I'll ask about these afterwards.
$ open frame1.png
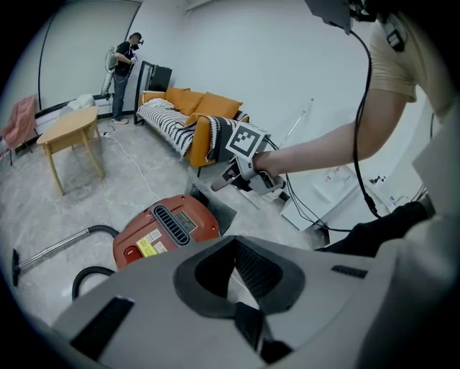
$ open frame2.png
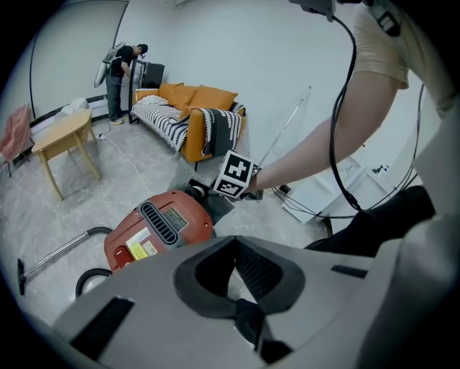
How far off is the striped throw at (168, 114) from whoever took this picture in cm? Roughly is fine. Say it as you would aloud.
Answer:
eighty-six centimetres
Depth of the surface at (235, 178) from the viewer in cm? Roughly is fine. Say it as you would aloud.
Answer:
twenty-two centimetres
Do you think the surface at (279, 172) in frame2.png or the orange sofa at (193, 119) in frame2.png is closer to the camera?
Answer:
the surface at (279, 172) in frame2.png
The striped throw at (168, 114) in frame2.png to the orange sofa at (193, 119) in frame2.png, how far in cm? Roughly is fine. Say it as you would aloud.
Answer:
forty-eight centimetres
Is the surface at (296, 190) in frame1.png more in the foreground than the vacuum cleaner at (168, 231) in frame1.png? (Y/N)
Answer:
N
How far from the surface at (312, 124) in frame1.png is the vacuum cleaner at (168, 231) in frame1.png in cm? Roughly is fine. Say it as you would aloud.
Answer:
one hundred twenty-nine centimetres
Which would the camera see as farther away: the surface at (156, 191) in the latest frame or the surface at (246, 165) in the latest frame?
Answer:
the surface at (156, 191) in the latest frame
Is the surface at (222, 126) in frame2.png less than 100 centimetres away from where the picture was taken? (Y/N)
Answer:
Y
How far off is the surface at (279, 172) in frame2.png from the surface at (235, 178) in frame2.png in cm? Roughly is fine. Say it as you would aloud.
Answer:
eleven centimetres
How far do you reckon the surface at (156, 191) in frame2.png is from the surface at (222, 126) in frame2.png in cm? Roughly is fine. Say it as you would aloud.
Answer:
seventy-one centimetres
